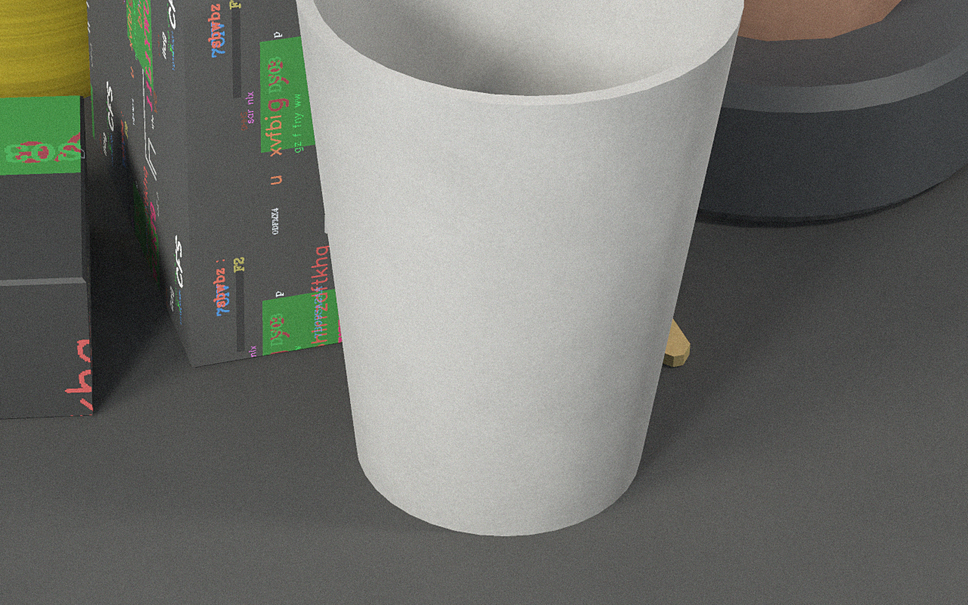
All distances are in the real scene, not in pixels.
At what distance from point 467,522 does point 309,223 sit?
7.2cm

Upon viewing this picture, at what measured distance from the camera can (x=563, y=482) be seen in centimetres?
61.0

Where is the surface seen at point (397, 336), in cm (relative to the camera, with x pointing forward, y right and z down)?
(59.1, -1.6, 0.6)

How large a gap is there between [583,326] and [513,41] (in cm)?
7.0

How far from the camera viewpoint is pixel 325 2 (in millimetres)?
590

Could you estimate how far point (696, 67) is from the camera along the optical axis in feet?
1.829

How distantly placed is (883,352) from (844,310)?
16mm

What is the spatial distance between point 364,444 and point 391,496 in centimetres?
1.1

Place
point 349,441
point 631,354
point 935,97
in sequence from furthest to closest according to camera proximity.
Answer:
point 935,97, point 349,441, point 631,354

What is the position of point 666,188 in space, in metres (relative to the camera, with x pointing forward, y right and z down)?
(0.573, 0.033, -0.020)

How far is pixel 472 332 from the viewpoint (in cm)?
58.2

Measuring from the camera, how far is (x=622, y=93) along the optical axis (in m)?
0.549

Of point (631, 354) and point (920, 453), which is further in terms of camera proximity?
point (920, 453)

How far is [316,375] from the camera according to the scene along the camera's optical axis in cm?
65.6

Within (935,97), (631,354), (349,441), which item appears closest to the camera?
(631,354)

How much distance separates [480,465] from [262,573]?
46 millimetres

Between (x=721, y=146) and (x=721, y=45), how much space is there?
0.130 metres

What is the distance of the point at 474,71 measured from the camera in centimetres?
62.7

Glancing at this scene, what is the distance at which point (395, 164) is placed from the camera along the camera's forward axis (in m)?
0.563

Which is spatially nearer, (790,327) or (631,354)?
(631,354)

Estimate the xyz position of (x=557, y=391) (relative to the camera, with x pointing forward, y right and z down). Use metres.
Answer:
(0.593, 0.014, 0.016)

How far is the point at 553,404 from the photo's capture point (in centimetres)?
59.5
